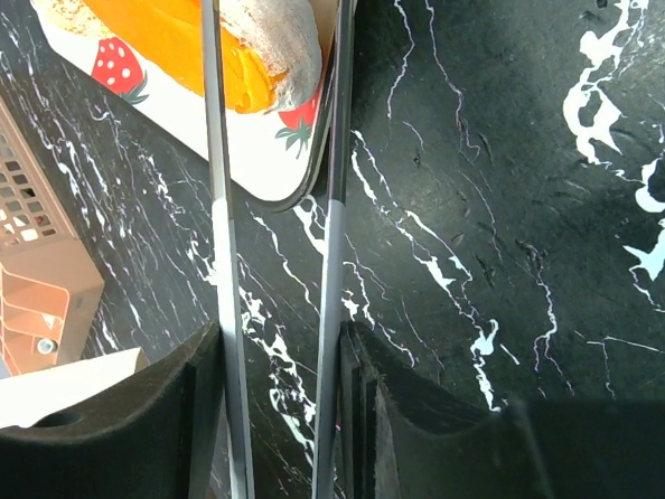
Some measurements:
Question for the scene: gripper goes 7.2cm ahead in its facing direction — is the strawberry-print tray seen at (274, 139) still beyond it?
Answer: yes
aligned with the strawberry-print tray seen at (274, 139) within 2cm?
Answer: no
